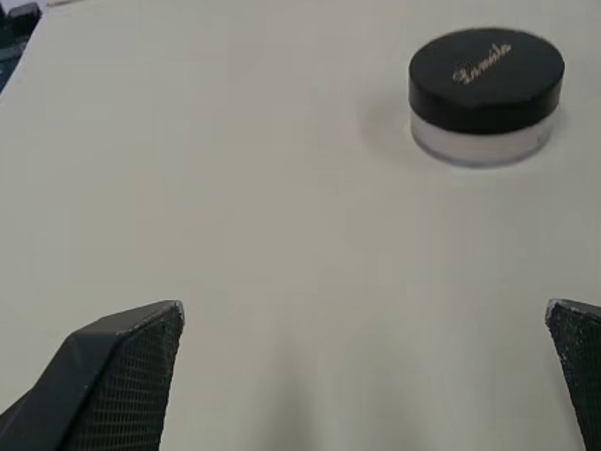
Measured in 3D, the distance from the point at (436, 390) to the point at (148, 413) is 79 millimeters.
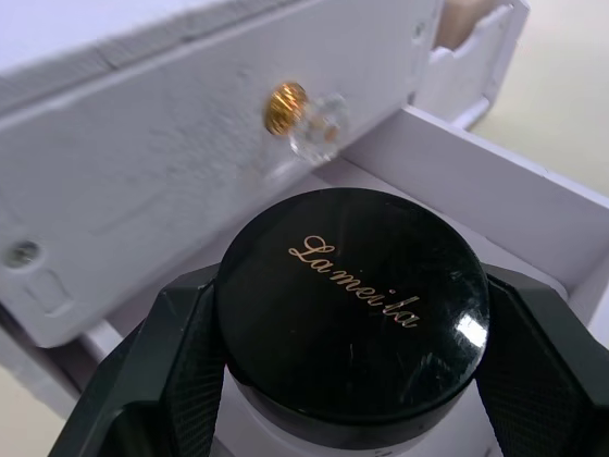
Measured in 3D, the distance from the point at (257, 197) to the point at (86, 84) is 53 millimeters.
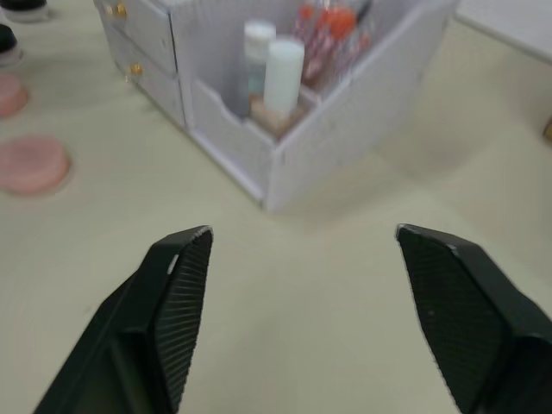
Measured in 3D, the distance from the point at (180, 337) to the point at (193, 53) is 241 millimeters.
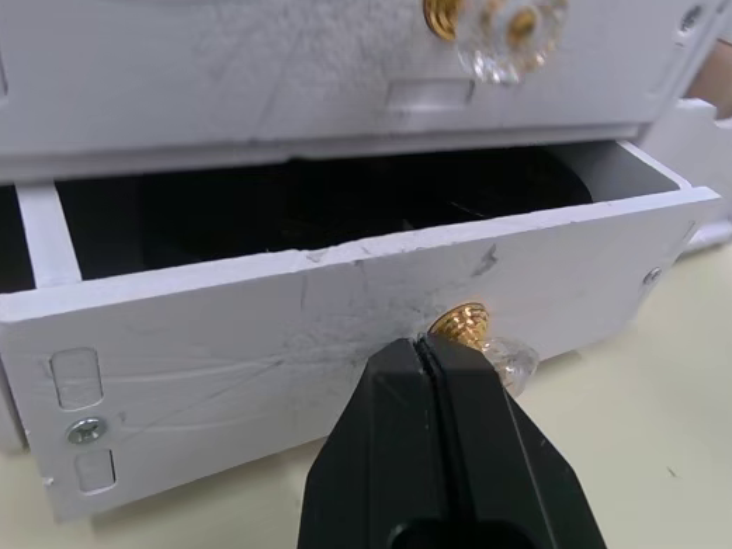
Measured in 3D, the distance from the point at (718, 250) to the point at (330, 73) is 221 millimeters.
